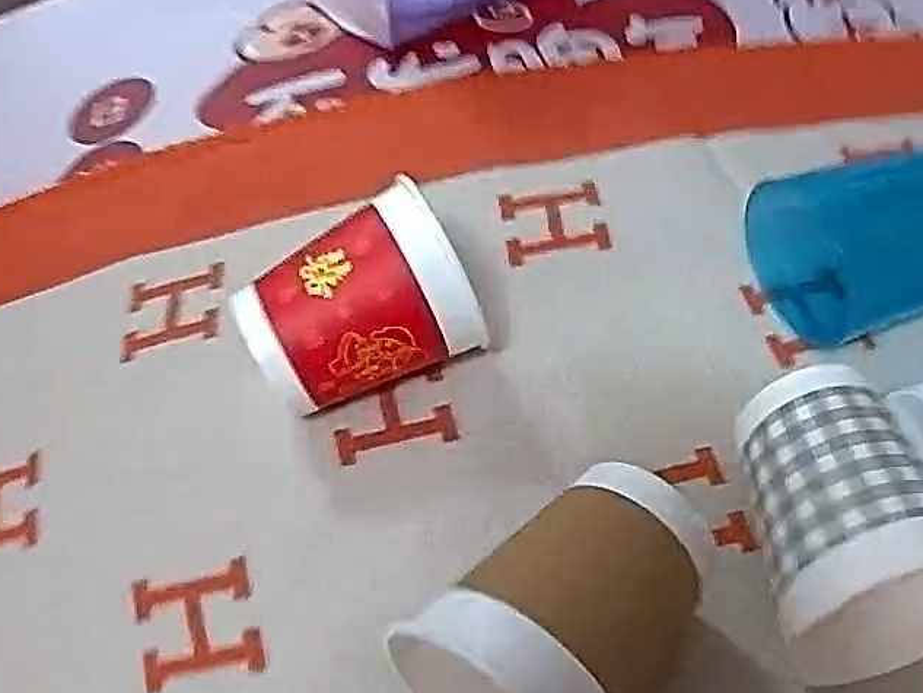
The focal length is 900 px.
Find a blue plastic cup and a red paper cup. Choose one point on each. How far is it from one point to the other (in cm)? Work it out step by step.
Blue plastic cup: at (878, 242), depth: about 31.0 cm
Red paper cup: at (360, 314), depth: about 29.5 cm
Difference in the image plane: about 18.6 cm
Depth difference = 31.0 - 29.5 = 1.5 cm
Straight-line distance = sqrt(difference in the image plane^2 + depth difference^2) = sqrt(18.6^2 + 1.5^2) = 18.7 cm
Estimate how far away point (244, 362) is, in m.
0.347
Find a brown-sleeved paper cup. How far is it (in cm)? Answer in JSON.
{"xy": [554, 629], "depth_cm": 22.5}
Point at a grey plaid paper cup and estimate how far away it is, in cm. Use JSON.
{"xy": [858, 527], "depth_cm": 24.3}
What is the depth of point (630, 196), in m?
0.396
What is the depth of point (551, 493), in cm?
31.9
